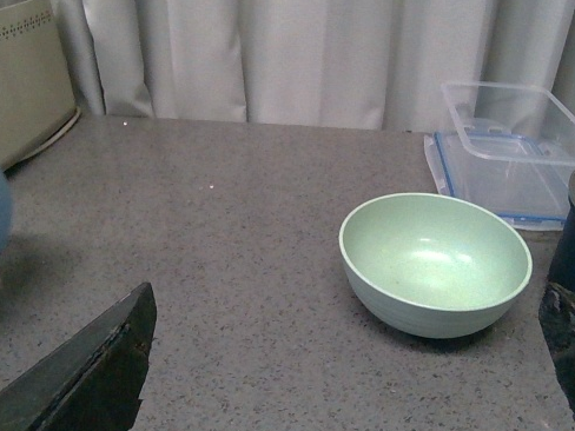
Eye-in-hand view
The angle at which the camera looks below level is 34 deg.
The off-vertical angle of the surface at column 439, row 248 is 43 deg.
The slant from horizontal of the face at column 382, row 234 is 66 deg.
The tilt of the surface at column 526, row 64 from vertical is 3 deg.
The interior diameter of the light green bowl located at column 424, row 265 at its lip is 132 mm.
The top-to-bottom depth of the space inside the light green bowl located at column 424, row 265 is 54 mm.
